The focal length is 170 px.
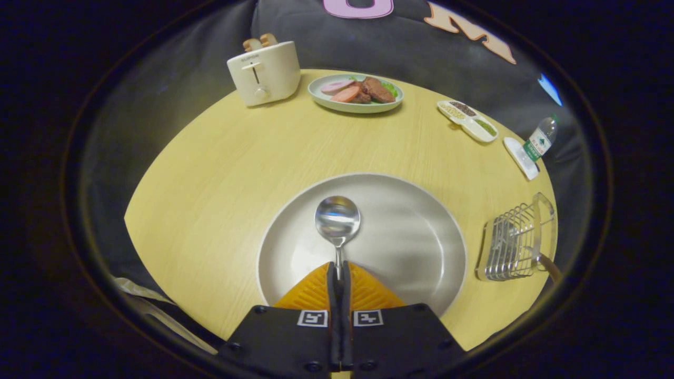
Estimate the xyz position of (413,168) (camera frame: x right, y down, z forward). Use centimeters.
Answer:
(10.8, -4.7, 23.6)

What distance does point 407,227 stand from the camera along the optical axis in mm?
181

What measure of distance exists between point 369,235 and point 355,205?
0.130ft

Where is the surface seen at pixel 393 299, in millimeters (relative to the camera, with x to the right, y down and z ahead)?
(31, 70, 81)

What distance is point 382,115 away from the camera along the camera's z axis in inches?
12.02

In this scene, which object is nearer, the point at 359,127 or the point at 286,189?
the point at 286,189

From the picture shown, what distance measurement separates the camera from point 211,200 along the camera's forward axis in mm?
208

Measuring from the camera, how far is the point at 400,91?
316 millimetres

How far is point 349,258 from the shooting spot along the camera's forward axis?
0.549 ft

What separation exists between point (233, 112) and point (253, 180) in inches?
11.26

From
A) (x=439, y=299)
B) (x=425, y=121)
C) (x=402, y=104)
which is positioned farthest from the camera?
(x=402, y=104)

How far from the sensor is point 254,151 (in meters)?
0.253

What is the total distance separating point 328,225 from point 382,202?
0.227ft

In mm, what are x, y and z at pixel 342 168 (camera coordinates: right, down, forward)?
(2, -43, 233)

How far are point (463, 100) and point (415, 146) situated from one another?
48.8cm

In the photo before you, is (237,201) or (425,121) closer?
(237,201)

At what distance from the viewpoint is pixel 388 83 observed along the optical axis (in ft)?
1.123

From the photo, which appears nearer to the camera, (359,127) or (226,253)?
(226,253)

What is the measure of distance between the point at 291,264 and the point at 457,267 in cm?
18.1

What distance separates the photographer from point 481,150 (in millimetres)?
264

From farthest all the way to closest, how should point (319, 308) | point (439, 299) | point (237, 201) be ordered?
1. point (237, 201)
2. point (439, 299)
3. point (319, 308)

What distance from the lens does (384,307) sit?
0.246 ft

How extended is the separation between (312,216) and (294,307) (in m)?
0.117
